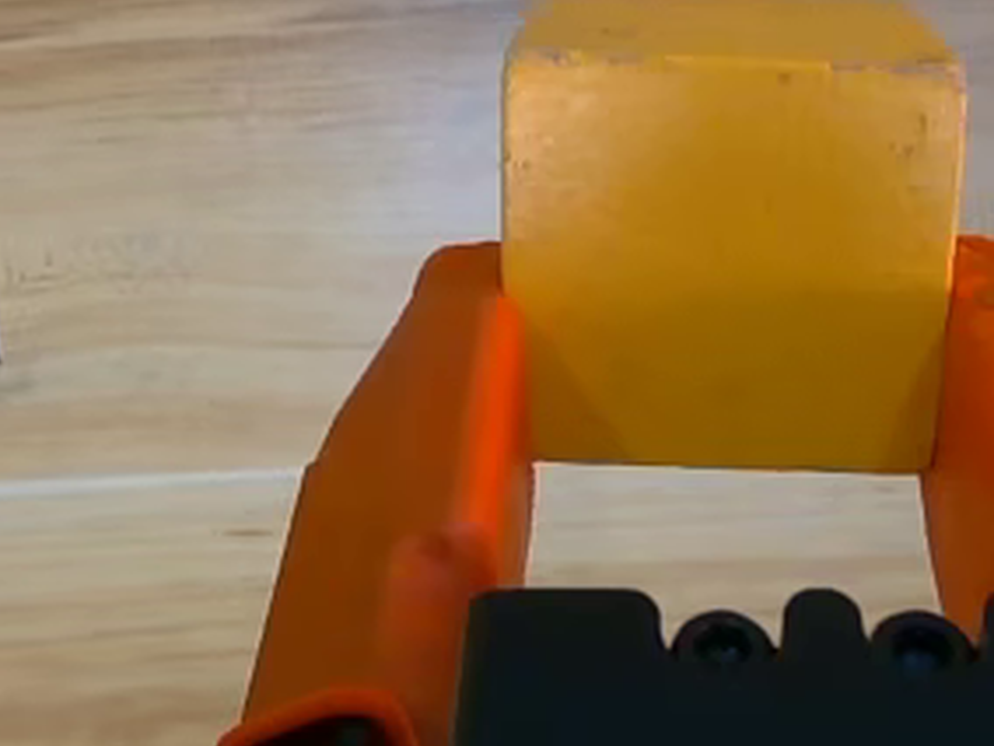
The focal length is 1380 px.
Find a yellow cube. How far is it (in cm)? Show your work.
Location: (729, 166)
Edges: (504, 222), (952, 236)
Span in the image = √((952 − 504)² + (236 − 222)²) = 448 px
Actual span ≈ 4.1 cm
Distance from the camera = focal length × actual span / span in the image = 1380 × 4.1 / 448 = 12.6 cm
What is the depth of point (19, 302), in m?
0.28
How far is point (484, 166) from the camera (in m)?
0.28
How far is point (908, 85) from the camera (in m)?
0.12
